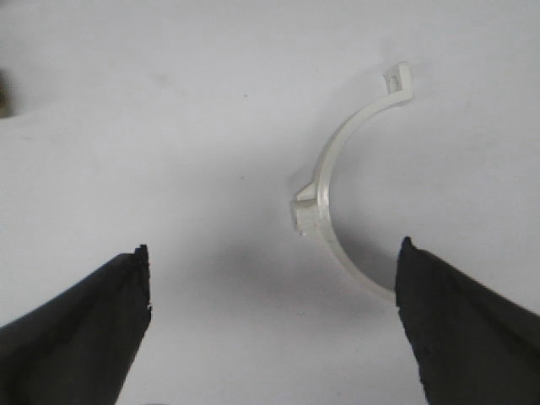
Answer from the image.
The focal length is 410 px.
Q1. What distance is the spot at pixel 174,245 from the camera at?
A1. 9.2 inches

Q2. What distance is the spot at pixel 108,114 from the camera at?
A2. 9.1 inches

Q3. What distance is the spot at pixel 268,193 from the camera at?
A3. 9.4 inches

